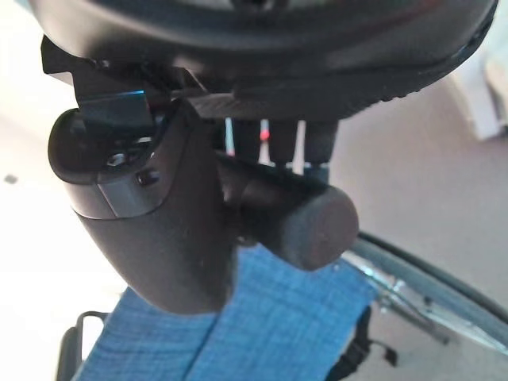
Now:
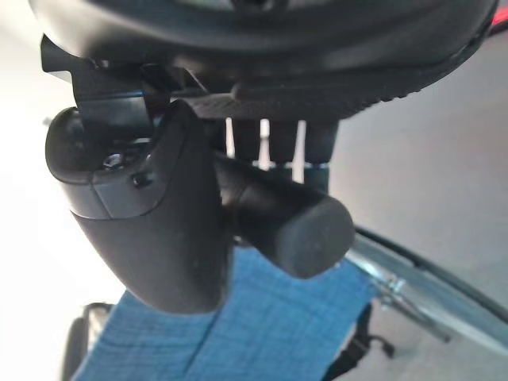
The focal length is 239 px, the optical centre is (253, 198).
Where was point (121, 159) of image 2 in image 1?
on the gripper
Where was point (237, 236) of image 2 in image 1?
on the gripper
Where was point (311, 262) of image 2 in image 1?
on the gripper
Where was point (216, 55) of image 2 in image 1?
on the gripper
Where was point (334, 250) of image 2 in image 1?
on the gripper
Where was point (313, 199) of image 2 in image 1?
on the gripper
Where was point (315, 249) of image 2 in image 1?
on the gripper
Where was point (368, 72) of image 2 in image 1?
on the gripper
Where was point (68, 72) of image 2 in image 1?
on the gripper
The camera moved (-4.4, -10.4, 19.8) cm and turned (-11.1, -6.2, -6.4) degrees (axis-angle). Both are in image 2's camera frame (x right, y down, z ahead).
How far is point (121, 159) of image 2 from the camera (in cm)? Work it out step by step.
Same point in image 1: it moves with the camera, so can't triangulate
Depth by eye ≈ 5.8 cm
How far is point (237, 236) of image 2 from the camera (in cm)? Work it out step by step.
Same point in image 1: it moves with the camera, so can't triangulate
Depth by eye ≈ 9.3 cm
